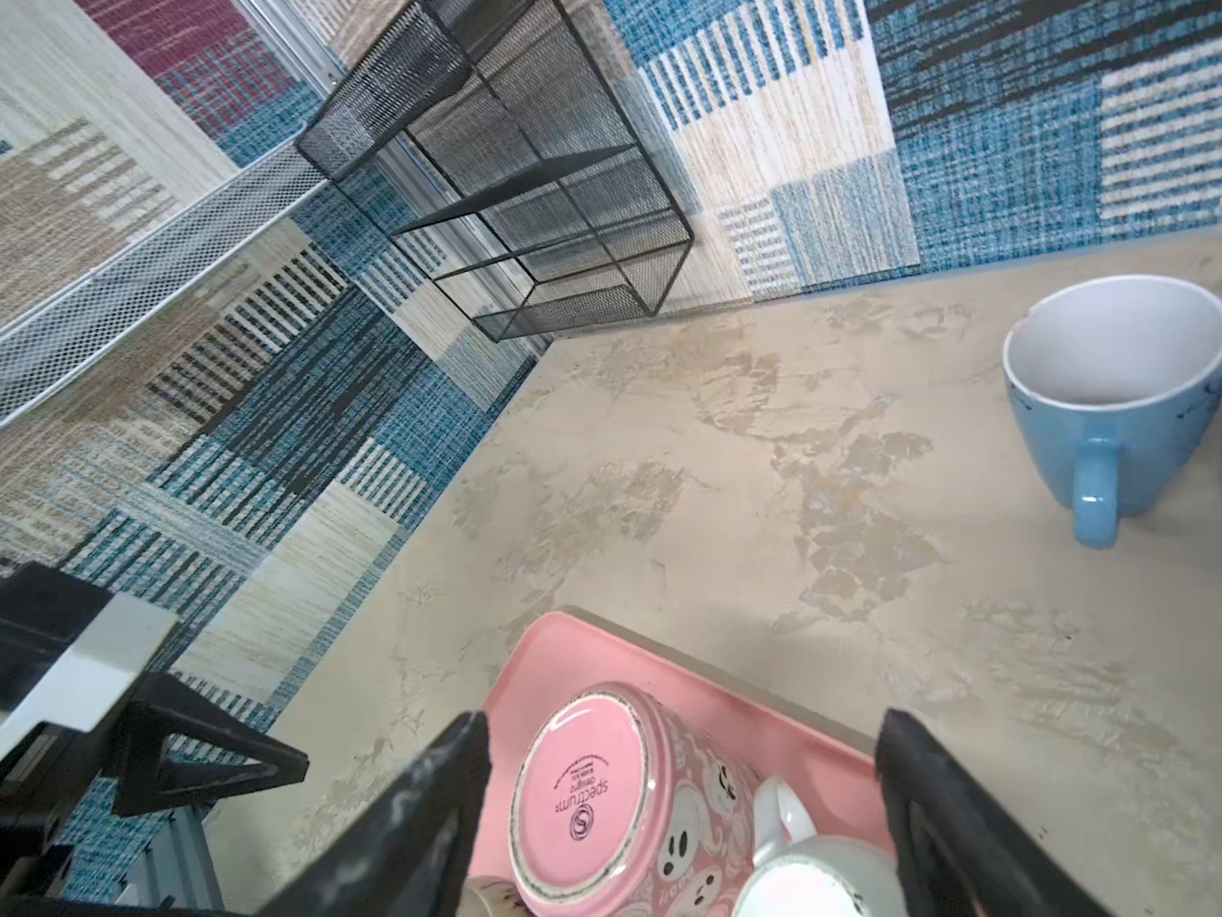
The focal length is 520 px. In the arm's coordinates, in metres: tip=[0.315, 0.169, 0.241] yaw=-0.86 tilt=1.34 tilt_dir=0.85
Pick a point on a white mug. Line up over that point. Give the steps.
White mug: at (817, 873)
Going straight down, the gripper lands at: (867, 881)
Gap right in the image: about -0.016 m
Gap up in the image: about 0.003 m
Image right, in the arm's axes = (cos(yaw), sin(yaw)) = (cos(-0.86), sin(-0.86)) = (0.652, -0.758)
Image up, in the arm's axes = (-sin(yaw), cos(yaw)) = (0.758, 0.652)
Move = gap right * image right + gap up * image up = -0.016 * (0.652, -0.758) + 0.003 * (0.758, 0.652) = (-0.008, 0.014) m
Target = tip + move = (0.315, 0.169) + (-0.008, 0.014) = (0.307, 0.183) m
Length of the move = sqrt((-0.008)^2 + 0.014^2) = 0.016 m
Lined up already (within 0.02 m)? 0.016 < 0.02, so yes
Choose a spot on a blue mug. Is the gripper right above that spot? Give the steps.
Blue mug: at (1117, 358)
Going straight down, the gripper lands at: (867, 881)
Gap right in the image: about 0.178 m
Gap up in the image: about 0.194 m
Image right, in the arm's axes = (cos(yaw), sin(yaw)) = (cos(-0.86), sin(-0.86)) = (0.652, -0.758)
Image up, in the arm's axes = (-sin(yaw), cos(yaw)) = (0.758, 0.652)
Move = gap right * image right + gap up * image up = 0.178 * (0.652, -0.758) + 0.194 * (0.758, 0.652) = (0.263, -0.008) m
Target = tip + move = (0.315, 0.169) + (0.263, -0.008) = (0.578, 0.161) m
Length of the move = sqrt(0.263^2 + (-0.008)^2) = 0.263 m
Lined up (within 0.02 m)? 0.263 >= 0.02, so no
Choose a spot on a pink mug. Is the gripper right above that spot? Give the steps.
Pink mug: at (634, 800)
Going straight down, the gripper lands at: (867, 881)
Gap right in the image: about -0.082 m
Gap up in the image: about 0.029 m
Image right, in the arm's axes = (cos(yaw), sin(yaw)) = (cos(-0.86), sin(-0.86)) = (0.652, -0.758)
Image up, in the arm's axes = (-sin(yaw), cos(yaw)) = (0.758, 0.652)
Move = gap right * image right + gap up * image up = -0.082 * (0.652, -0.758) + 0.029 * (0.758, 0.652) = (-0.031, 0.081) m
Target = tip + move = (0.315, 0.169) + (-0.031, 0.081) = (0.284, 0.250) m
Length of the move = sqrt((-0.031)^2 + 0.081^2) = 0.087 m
Lined up (within 0.02 m)? 0.087 >= 0.02, so no
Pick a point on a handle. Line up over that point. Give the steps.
Handle: at (1097, 463)
Going straight down, the gripper lands at: (867, 881)
Gap right in the image: about 0.132 m
Gap up in the image: about 0.125 m
Image right, in the arm's axes = (cos(yaw), sin(yaw)) = (cos(-0.86), sin(-0.86)) = (0.652, -0.758)
Image up, in the arm's axes = (-sin(yaw), cos(yaw)) = (0.758, 0.652)
Move = gap right * image right + gap up * image up = 0.132 * (0.652, -0.758) + 0.125 * (0.758, 0.652) = (0.181, -0.019) m
Target = tip + move = (0.315, 0.169) + (0.181, -0.019) = (0.496, 0.150) m
Length of the move = sqrt(0.181^2 + (-0.019)^2) = 0.182 m
Lined up already (within 0.02 m)? 0.182 >= 0.02, so no
